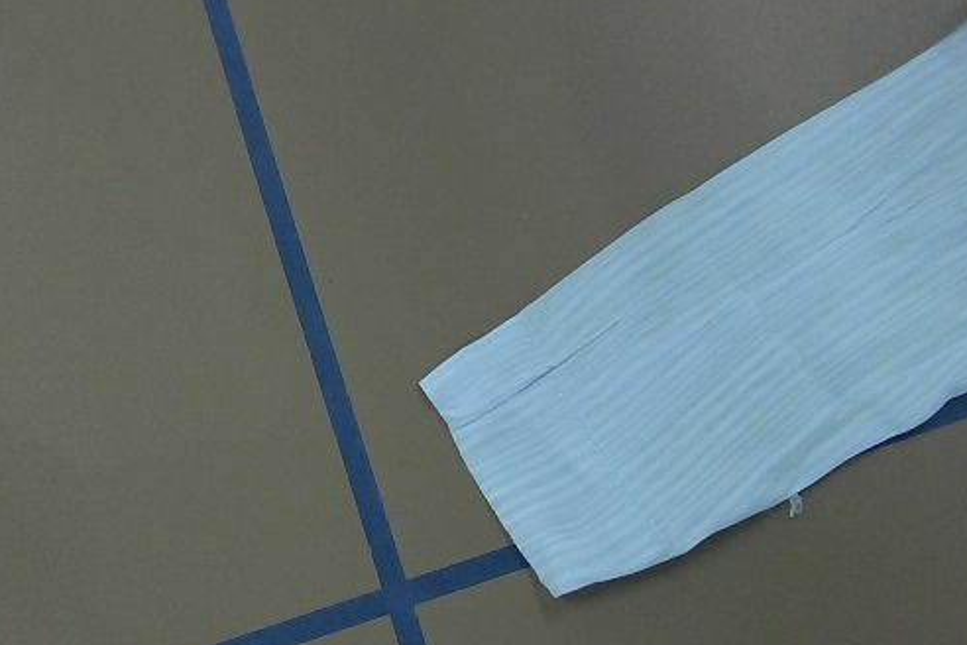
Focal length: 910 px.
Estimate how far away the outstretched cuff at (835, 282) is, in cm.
36.0
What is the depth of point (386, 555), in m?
0.35
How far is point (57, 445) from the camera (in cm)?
36.6
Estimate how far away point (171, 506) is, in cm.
36.0
